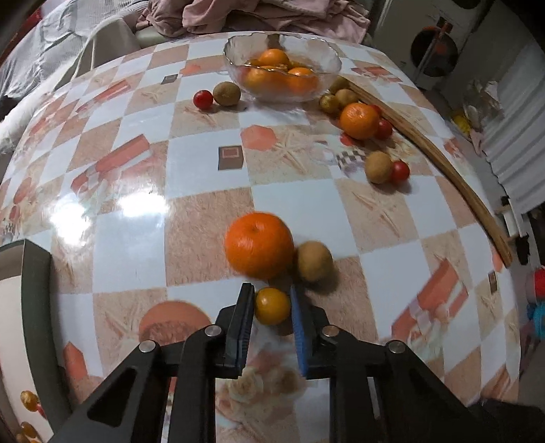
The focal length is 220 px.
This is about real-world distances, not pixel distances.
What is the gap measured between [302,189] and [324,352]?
0.385 feet

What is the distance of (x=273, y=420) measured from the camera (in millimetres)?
93

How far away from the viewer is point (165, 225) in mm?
140

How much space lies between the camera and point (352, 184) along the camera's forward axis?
0.551 feet

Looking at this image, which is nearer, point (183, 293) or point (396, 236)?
point (183, 293)

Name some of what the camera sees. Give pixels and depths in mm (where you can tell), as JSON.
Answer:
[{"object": "glass bowl", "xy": [231, 59]}, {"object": "small yellow-orange fruit", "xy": [272, 306], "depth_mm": 108}, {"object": "kiwi", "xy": [315, 261], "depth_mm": 119}, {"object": "large orange", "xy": [258, 244], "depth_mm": 109}, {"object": "long curved wooden stick", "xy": [443, 165], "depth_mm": 183}, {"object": "grey-rimmed tray", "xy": [36, 310]}]

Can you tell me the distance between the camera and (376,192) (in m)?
0.168

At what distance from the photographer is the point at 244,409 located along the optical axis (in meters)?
0.096

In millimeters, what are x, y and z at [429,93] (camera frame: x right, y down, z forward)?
(1568, -1309, 1471)

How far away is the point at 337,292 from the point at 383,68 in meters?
0.389

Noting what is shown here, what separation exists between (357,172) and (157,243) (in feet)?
0.548

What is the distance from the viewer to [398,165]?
0.162 metres

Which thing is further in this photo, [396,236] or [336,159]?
[336,159]

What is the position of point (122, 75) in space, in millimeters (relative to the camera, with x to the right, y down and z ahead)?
(-240, -241, 228)

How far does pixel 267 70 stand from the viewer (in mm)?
154

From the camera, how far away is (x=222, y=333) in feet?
0.246

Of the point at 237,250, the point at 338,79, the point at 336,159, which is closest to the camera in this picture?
the point at 237,250

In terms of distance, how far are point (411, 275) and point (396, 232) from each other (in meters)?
0.037
